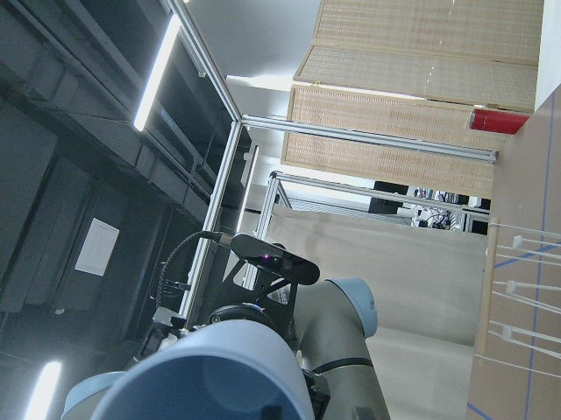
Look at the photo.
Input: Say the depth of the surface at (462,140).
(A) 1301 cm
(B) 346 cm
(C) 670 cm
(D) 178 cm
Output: D
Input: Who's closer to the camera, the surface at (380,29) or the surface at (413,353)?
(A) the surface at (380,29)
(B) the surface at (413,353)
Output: B
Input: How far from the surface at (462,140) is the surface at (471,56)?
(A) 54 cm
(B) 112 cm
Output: A
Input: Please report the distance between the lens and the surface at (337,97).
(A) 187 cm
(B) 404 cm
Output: A
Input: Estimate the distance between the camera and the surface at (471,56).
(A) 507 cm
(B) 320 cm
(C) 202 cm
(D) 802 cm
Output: C
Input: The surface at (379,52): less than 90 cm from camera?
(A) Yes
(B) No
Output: B
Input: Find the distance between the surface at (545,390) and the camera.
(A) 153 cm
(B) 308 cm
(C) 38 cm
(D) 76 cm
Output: D
